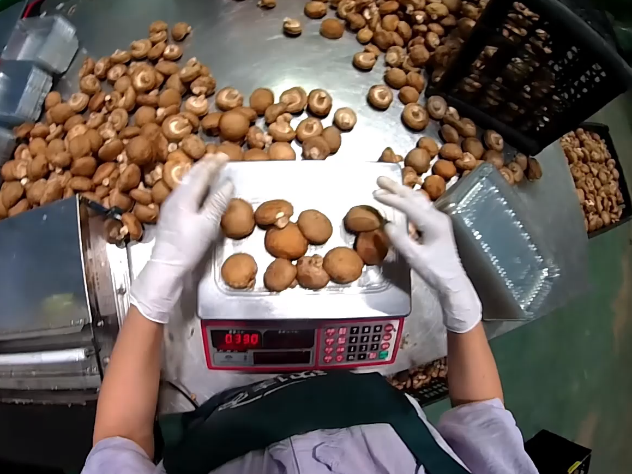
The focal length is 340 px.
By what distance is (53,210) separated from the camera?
34.9cm

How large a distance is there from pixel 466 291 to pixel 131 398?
399 millimetres

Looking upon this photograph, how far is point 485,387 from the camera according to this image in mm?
351

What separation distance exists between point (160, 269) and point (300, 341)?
0.245 m

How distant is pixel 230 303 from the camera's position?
0.428 m

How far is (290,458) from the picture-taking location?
22.4 cm

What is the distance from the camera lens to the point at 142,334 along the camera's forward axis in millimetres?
299

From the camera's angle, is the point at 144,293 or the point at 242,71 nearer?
the point at 144,293

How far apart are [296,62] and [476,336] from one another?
0.599 meters

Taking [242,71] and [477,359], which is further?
[242,71]

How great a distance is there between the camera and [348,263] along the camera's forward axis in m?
0.413

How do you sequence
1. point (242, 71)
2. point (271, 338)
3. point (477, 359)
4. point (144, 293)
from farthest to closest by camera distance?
point (242, 71)
point (271, 338)
point (477, 359)
point (144, 293)

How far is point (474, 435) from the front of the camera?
0.267 m

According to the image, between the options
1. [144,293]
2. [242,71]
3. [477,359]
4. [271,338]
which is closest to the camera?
[144,293]

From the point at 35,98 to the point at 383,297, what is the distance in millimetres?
773

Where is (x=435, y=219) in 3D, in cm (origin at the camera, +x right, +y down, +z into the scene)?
(13.3, -2.0, 35.5)

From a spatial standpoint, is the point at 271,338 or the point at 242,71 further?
the point at 242,71

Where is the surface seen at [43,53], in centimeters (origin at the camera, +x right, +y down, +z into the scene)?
(-55.9, -41.9, 46.2)

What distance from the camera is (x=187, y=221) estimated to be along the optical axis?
1.034 ft

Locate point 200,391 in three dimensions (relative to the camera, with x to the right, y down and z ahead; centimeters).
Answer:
(-18.2, 25.7, 48.9)

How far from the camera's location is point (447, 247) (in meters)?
0.356

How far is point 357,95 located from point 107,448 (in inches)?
27.56

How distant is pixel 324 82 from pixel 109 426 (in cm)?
65.7
